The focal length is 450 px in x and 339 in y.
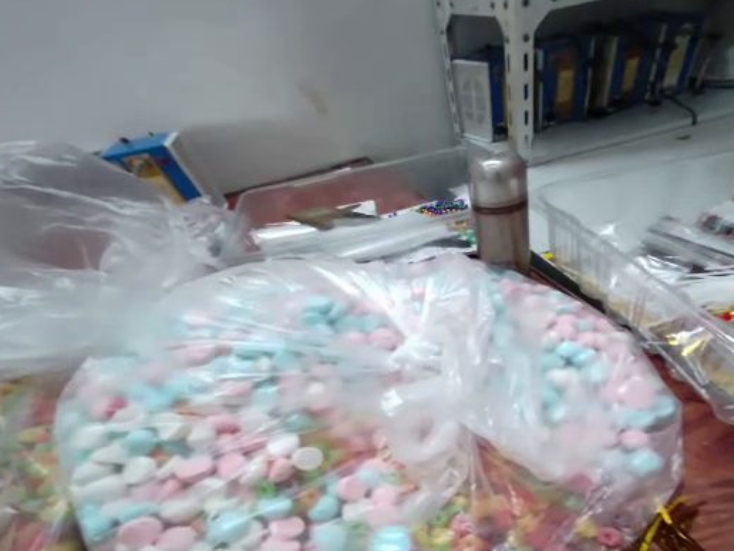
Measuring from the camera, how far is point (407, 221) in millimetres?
681

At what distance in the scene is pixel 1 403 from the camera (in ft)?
1.36

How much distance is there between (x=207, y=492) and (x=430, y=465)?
17.2 cm

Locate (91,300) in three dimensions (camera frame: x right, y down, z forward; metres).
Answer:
(-0.231, 0.034, 0.436)

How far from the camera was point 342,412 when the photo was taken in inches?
15.64

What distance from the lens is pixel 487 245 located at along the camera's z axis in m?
0.55

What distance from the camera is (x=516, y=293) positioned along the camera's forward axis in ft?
1.52

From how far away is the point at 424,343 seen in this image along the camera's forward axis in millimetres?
404

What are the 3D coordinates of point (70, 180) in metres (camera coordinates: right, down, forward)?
(-0.295, -0.116, 0.570)

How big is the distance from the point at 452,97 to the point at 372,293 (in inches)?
33.48

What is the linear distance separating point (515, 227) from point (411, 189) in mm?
448

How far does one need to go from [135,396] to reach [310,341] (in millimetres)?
150

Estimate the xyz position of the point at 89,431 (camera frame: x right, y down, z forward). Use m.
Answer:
(-0.214, 0.161, 0.360)

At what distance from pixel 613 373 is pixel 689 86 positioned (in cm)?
109.6

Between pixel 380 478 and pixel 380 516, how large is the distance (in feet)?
0.13

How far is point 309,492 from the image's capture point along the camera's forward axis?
1.079ft

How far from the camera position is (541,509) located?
28.0cm

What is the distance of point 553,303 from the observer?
46.5 centimetres

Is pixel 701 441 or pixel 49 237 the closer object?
pixel 701 441
